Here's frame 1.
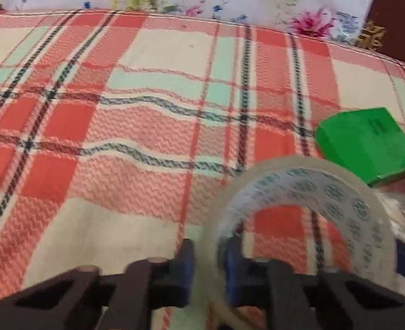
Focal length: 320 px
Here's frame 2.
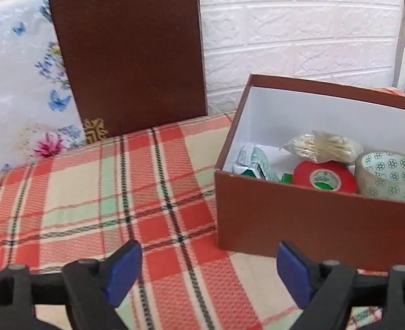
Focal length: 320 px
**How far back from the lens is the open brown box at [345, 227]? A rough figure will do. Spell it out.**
Twenty-two centimetres

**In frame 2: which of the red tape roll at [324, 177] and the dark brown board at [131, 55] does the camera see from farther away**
The dark brown board

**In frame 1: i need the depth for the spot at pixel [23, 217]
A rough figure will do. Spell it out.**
Sixteen centimetres

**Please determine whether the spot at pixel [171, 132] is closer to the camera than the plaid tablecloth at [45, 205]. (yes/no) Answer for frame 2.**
No

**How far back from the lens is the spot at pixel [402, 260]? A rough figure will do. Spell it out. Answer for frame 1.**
Twelve centimetres

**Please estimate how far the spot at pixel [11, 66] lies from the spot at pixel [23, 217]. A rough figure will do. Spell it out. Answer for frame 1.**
Sixteen centimetres

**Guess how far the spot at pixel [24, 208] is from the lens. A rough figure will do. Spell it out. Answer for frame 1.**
Sixteen centimetres

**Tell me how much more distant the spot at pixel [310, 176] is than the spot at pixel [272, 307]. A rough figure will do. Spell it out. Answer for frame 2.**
Seven centimetres

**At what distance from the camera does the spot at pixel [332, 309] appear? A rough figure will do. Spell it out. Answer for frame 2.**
Seven centimetres

